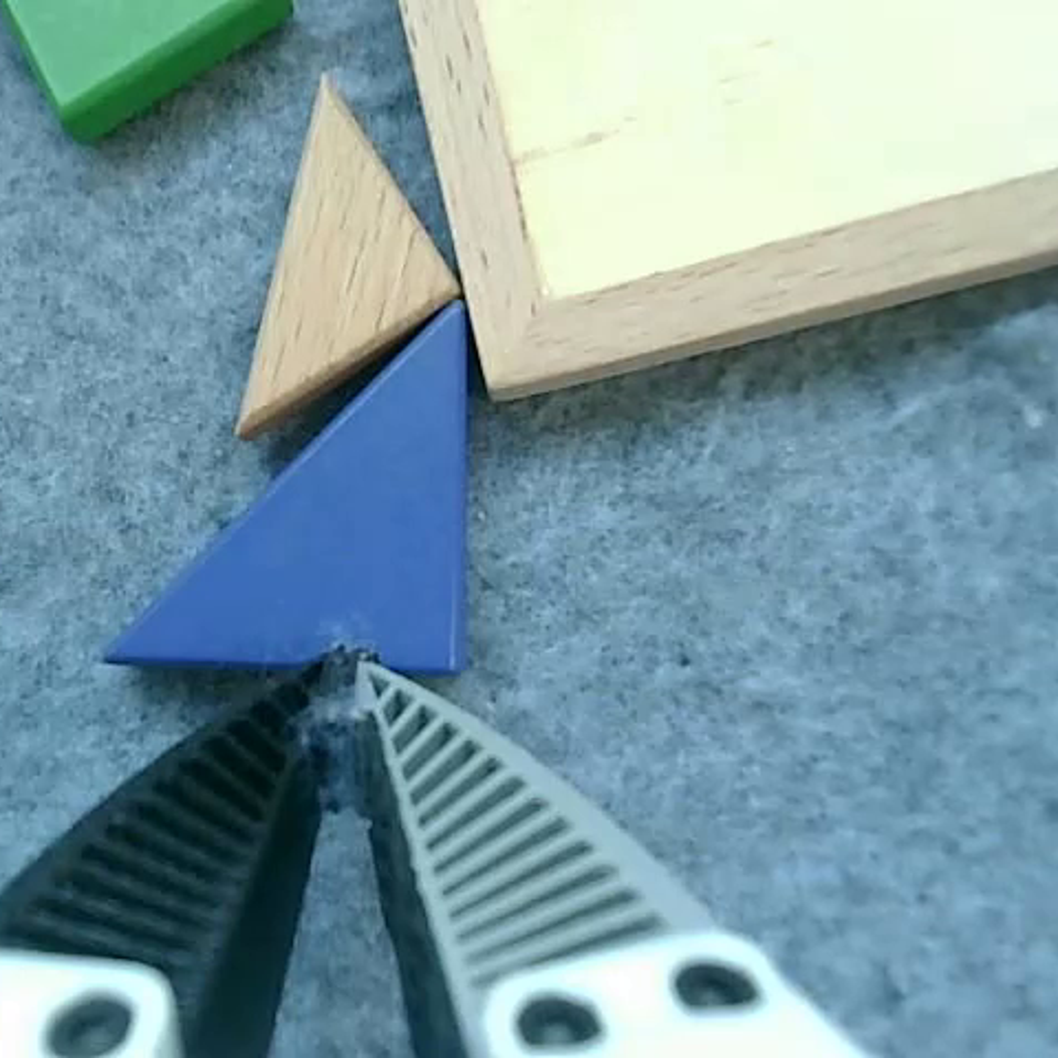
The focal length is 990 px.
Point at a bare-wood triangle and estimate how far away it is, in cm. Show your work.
Location: (340, 267)
Edges: (279, 254), (457, 297)
Size in pixels = √((457 - 279)² + (297 - 254)²) = 183 px
Actual size ≈ 2.3 cm
Depth = focal length × actual size / size in pixels = 990 × 2.3 / 183 = 12.4 cm
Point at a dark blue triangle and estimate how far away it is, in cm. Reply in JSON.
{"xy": [336, 549], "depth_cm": 12.2}
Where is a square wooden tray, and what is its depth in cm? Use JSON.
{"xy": [746, 285], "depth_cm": 11.6}
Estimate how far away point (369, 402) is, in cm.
12.3
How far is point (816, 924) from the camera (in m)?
0.121
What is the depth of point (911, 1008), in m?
0.119
